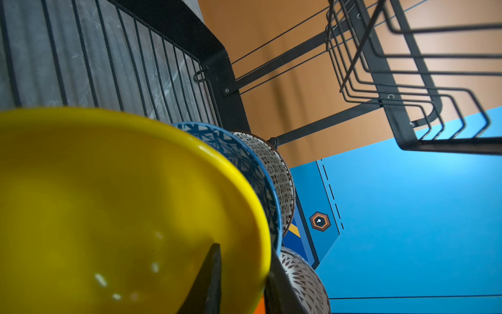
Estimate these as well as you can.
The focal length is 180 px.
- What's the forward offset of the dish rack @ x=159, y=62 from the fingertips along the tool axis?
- 0.194 meters
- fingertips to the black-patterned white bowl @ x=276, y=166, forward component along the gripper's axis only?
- 0.071 meters
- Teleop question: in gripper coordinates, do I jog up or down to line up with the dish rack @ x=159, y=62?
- Up
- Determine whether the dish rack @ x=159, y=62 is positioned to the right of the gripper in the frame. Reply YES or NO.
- NO
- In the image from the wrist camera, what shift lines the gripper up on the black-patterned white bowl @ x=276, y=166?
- Right: 0.026 meters and up: 0.009 meters
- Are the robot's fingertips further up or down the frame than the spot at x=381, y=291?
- Up
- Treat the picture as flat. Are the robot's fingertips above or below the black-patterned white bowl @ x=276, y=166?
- Below
